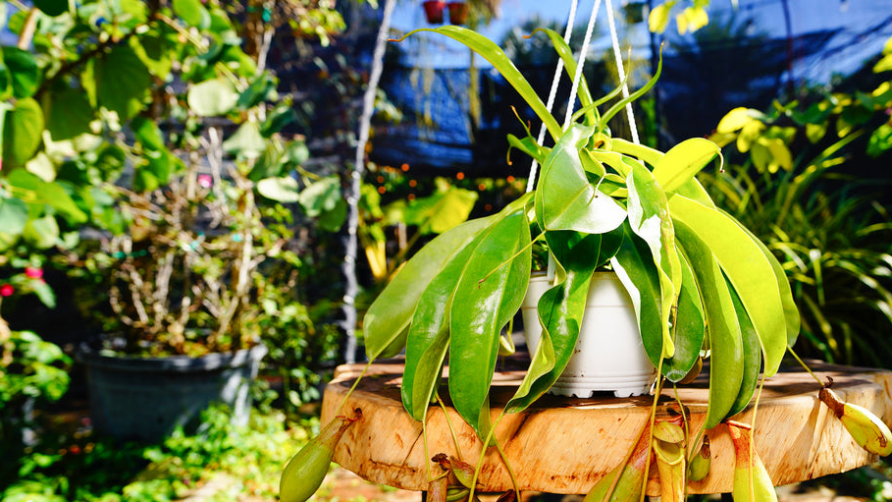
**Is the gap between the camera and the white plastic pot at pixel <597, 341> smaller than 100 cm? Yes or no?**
Yes

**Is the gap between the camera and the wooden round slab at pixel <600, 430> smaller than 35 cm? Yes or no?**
No

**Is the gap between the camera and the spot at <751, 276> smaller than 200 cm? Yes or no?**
Yes

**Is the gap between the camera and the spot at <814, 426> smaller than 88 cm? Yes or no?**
Yes

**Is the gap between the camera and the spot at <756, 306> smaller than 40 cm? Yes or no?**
No

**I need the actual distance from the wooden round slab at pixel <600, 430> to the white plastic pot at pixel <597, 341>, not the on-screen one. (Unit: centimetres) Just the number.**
10.1

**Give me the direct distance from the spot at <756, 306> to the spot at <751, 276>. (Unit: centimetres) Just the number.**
2.6

